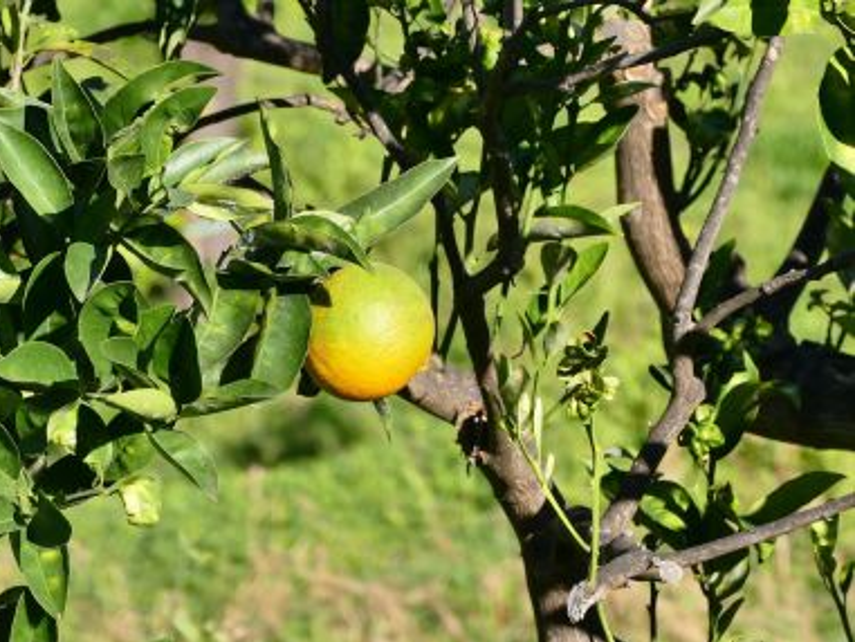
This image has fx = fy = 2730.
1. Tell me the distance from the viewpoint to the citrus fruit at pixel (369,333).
Approximately 147.0 centimetres.
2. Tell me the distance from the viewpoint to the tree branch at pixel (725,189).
Approximately 152.5 centimetres.
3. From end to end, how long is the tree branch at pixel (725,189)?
Around 17.9 centimetres long.
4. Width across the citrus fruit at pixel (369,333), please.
roughly 6.8 centimetres
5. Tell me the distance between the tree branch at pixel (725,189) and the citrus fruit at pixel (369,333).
I'd say 22.3 centimetres.
